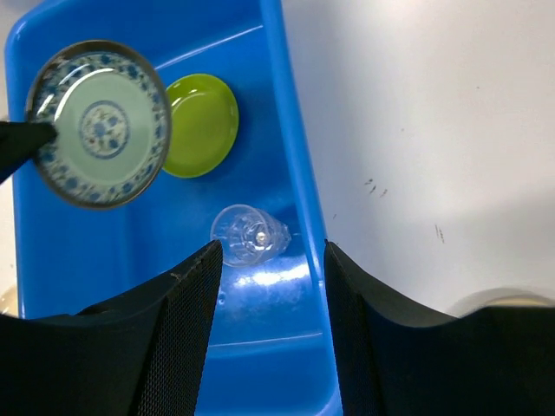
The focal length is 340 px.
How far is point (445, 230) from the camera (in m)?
0.382
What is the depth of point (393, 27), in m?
0.426
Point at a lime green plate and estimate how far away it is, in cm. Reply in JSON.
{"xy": [205, 112], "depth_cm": 49.1}
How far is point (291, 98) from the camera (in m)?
0.305
